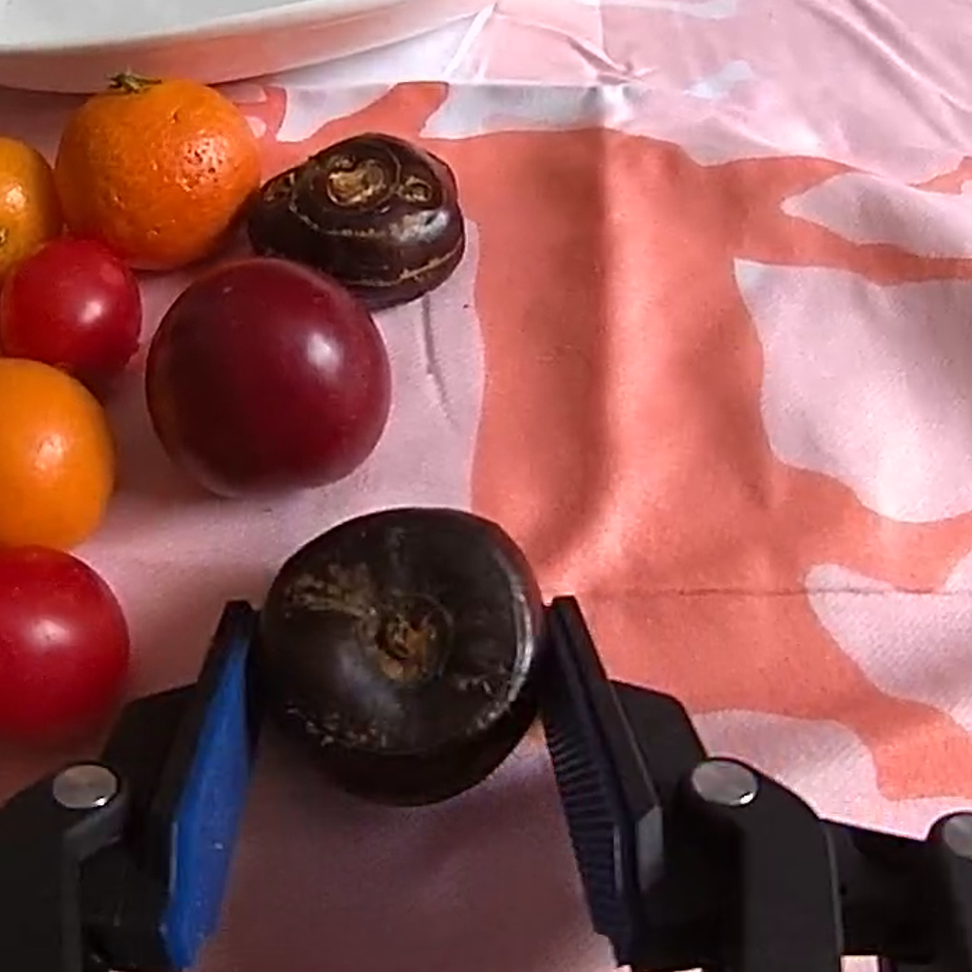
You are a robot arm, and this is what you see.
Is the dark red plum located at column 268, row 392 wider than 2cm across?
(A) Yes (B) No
A
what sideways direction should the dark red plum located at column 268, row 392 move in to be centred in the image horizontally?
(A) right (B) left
A
